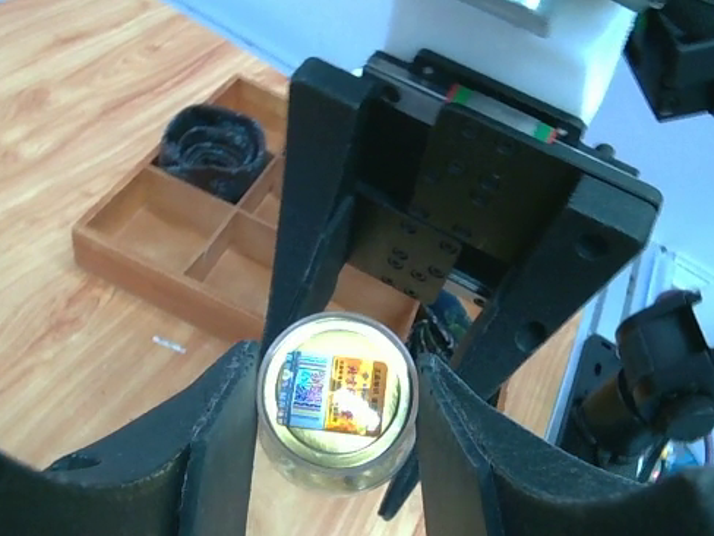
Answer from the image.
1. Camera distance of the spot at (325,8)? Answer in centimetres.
Approximately 72.8 cm.
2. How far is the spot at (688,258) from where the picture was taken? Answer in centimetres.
The camera is 71.6 cm from the spot at (688,258).
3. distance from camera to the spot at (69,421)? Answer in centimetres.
37.0 cm.
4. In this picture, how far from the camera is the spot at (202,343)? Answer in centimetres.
43.6 cm from the camera.
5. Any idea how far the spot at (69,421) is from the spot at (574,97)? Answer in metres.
That's roughly 0.363 m.
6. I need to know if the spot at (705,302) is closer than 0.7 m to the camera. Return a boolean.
True
